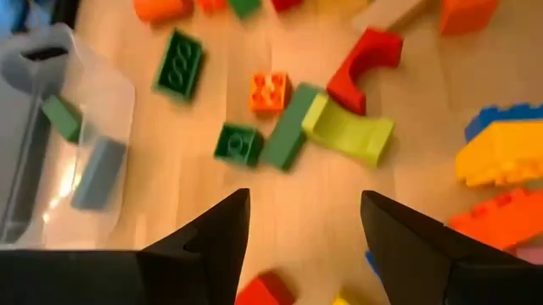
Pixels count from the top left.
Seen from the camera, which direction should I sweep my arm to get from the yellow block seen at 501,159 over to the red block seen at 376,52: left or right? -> left
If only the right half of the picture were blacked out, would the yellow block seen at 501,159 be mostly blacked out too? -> yes
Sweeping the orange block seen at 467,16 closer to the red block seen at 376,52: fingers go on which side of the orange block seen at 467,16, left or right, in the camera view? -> right
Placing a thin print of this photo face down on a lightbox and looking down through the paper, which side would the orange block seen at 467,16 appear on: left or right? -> left
